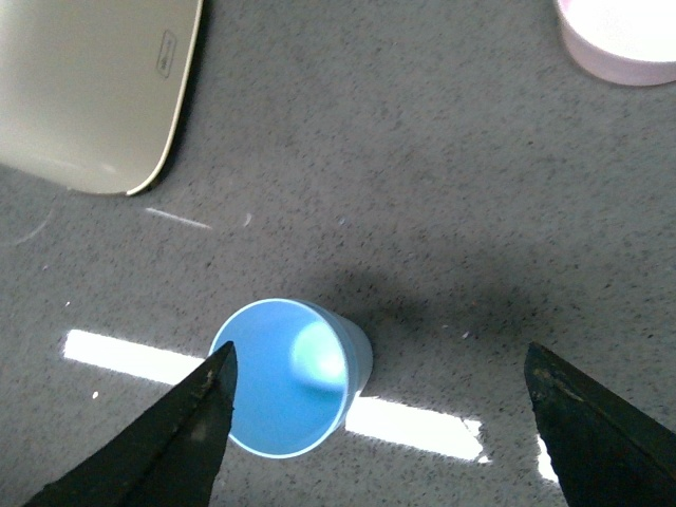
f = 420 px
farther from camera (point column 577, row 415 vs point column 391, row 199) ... point column 391, row 199
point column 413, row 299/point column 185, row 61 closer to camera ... point column 413, row 299
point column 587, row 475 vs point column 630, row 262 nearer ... point column 587, row 475
